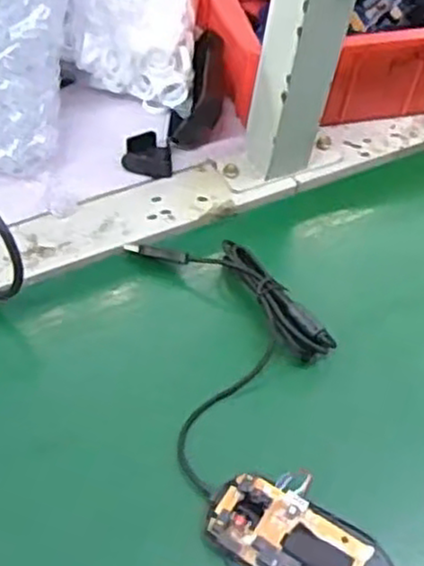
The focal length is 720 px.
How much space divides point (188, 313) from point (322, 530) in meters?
0.163

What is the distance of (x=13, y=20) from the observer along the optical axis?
0.476 metres

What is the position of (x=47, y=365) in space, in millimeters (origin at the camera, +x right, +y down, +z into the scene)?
(-107, 54, 454)

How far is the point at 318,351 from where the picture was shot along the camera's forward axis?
1.530 ft

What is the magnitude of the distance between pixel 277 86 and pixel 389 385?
0.700 feet

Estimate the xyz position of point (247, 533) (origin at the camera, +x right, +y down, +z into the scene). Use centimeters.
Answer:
(1.8, 13.5, 38.5)

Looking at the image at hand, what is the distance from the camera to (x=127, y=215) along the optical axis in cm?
53.5

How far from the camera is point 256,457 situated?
42.5 cm

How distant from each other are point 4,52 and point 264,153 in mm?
200

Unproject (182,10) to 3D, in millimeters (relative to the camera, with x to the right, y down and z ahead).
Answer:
(-25, -216, 580)

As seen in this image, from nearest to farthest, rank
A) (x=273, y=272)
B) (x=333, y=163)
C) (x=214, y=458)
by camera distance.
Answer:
(x=214, y=458), (x=273, y=272), (x=333, y=163)

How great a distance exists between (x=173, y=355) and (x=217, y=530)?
0.118m

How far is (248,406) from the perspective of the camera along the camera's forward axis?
0.445 m

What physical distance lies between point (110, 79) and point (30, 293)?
0.706 feet

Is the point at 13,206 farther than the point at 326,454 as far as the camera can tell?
Yes

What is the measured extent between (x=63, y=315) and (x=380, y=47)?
314 millimetres

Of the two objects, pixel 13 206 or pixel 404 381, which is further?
pixel 13 206

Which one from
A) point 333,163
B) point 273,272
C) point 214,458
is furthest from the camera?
point 333,163

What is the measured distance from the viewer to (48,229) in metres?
0.519

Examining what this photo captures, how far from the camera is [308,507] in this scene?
397 millimetres

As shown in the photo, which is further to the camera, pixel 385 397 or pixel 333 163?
pixel 333 163

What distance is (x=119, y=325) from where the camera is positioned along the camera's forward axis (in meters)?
0.475

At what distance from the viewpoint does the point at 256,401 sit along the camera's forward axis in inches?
17.59
